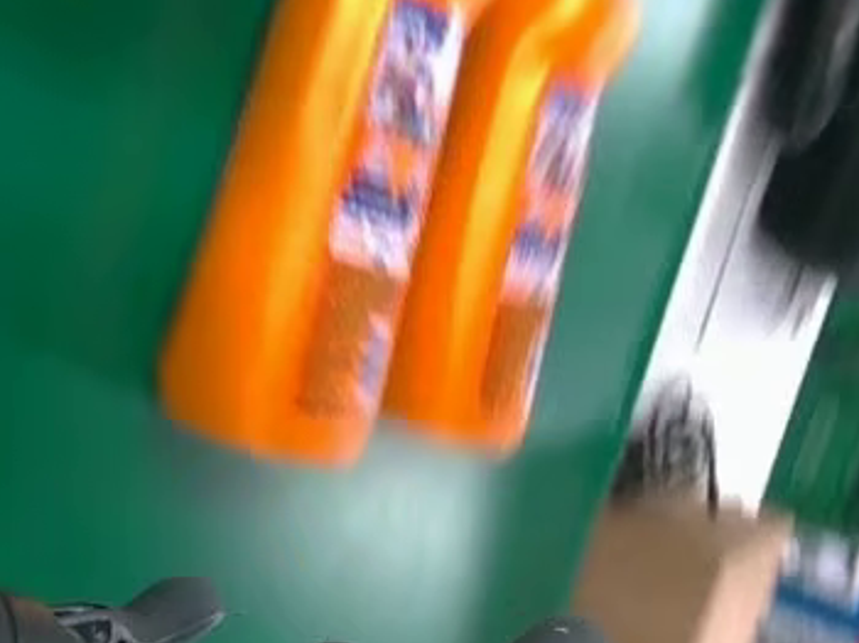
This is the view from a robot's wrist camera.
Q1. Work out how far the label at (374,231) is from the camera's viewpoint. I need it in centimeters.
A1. ~40.5 cm

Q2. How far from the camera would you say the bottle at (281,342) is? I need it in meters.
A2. ~0.403 m

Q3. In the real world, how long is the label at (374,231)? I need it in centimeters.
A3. ~16.1 cm

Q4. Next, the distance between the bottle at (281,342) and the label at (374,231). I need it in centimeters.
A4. ~5.5 cm

